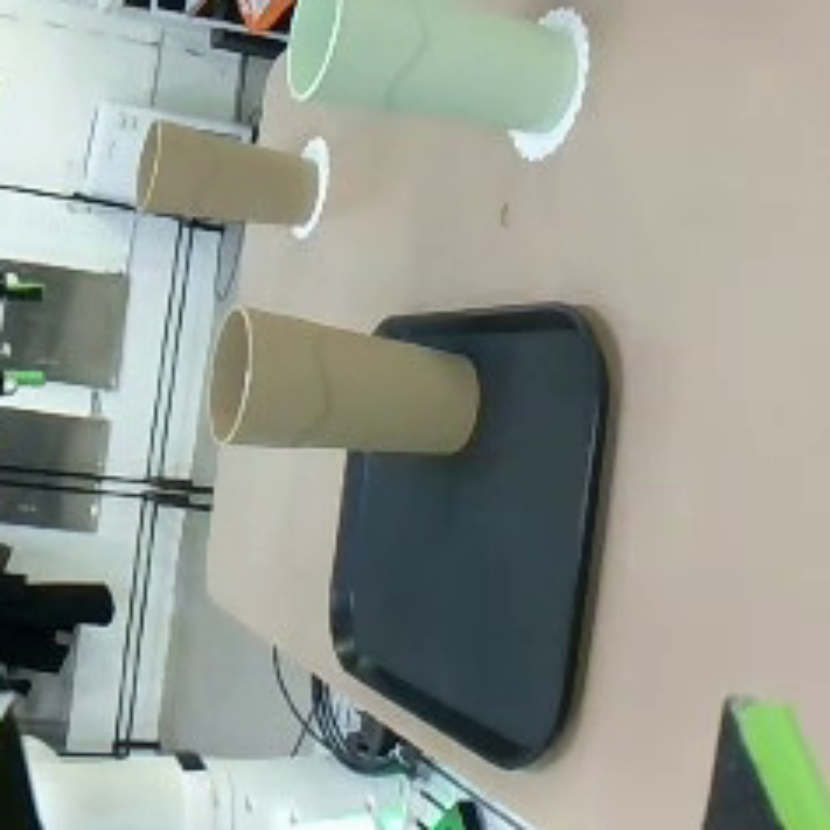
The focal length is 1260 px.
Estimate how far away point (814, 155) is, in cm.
52.4
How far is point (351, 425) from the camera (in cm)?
76.6
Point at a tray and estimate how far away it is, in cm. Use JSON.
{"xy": [492, 534], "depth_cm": 76.0}
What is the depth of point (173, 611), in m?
4.74
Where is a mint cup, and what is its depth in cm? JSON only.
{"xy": [422, 50], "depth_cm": 68.6}
